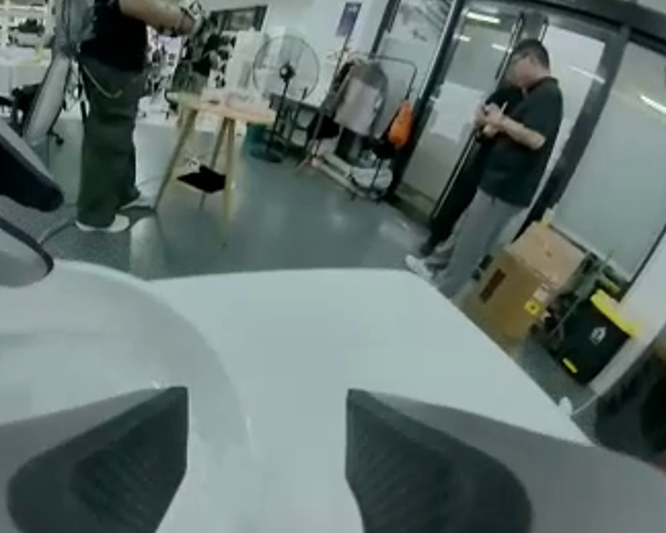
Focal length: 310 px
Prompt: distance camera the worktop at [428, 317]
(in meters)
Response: Depth: 0.400 meters.

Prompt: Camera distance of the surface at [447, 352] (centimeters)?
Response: It's roughly 36.0 centimeters from the lens.

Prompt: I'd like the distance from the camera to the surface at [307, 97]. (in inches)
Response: Roughly 149.3 inches from the viewpoint.

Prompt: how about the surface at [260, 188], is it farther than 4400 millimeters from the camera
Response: no

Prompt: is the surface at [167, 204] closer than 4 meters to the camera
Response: yes

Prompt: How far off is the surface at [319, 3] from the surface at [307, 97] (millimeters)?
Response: It comes to 1463 millimeters.

